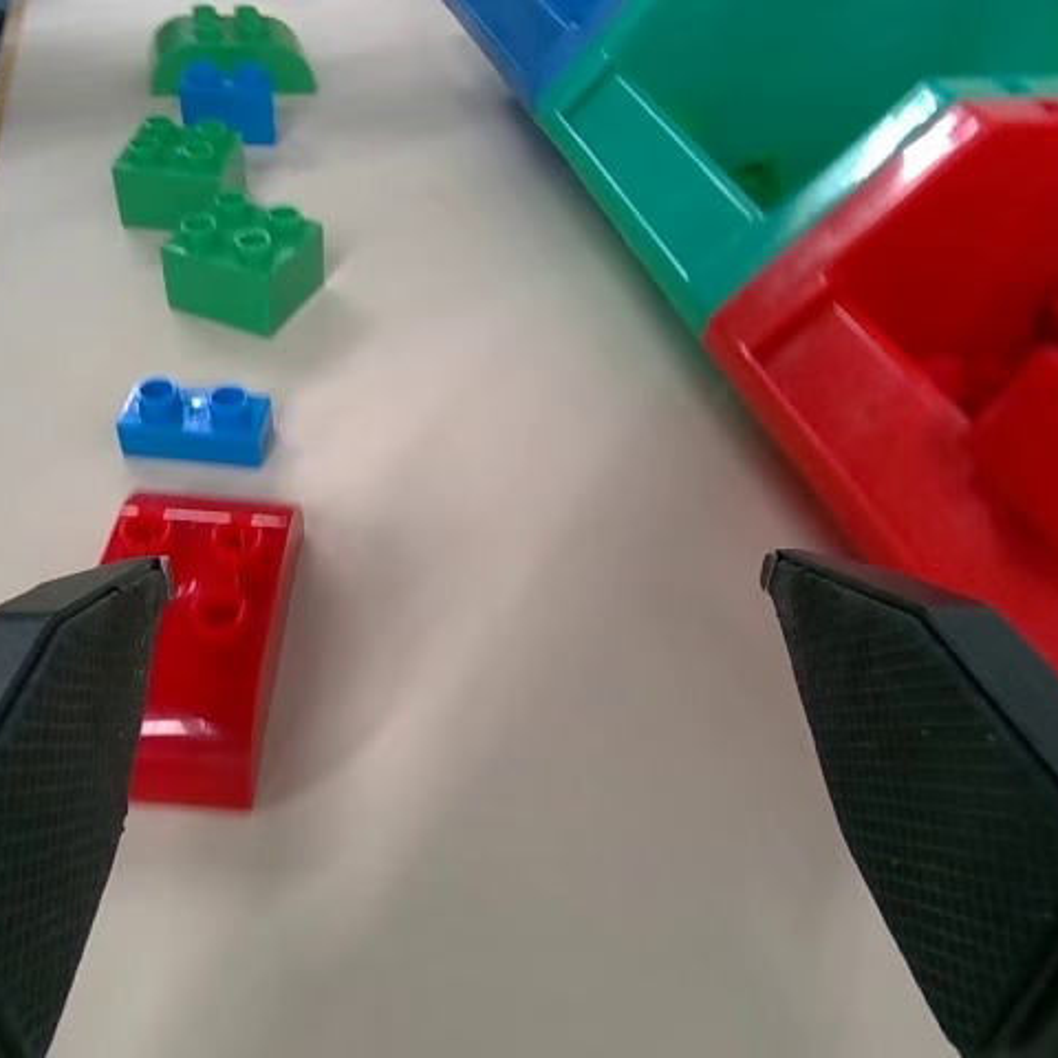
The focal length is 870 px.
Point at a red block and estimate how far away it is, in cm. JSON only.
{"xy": [201, 640], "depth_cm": 14.6}
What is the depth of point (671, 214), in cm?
22.1
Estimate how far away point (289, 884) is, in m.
0.14
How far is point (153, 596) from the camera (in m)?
0.10
